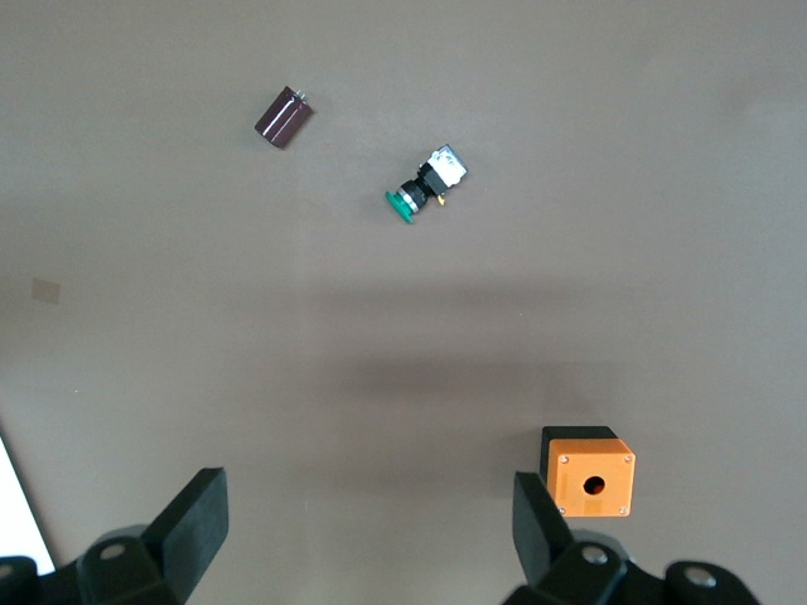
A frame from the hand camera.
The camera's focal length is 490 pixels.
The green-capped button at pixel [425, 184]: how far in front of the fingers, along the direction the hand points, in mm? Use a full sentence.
The green-capped button at pixel [425, 184] lies ahead of the gripper tips, along the gripper axis, by 328 mm.
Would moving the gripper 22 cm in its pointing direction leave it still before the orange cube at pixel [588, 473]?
Yes
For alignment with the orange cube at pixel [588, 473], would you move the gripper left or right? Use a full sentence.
In the photo, the orange cube at pixel [588, 473] is found to the right of the gripper.
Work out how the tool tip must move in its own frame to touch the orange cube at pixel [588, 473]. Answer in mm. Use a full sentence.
In the end effector's own frame, reaching the orange cube at pixel [588, 473] takes a move of 198 mm to the right, 149 mm down and 312 mm forward.
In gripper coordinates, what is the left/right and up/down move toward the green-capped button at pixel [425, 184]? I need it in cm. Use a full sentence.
In the gripper frame, pointing the fingers straight at the green-capped button at pixel [425, 184] calls for a shift of 3.2 cm to the right and 13.9 cm up.
